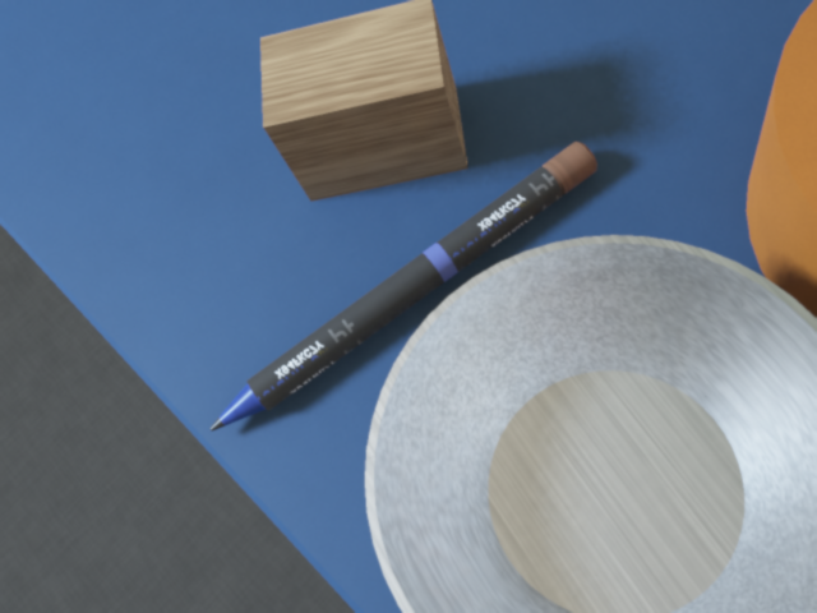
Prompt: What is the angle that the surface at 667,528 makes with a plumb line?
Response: Approx. 90°

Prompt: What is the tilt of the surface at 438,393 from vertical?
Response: Approx. 37°

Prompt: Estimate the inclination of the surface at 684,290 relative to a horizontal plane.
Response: Approx. 54°

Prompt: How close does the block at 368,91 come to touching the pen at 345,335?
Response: Approx. 0.7 inches

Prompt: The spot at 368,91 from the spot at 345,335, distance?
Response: Approx. 2.7 inches

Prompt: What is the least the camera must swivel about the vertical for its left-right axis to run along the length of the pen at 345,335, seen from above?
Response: Approx. 34°

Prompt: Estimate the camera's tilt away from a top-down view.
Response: Approx. 27°

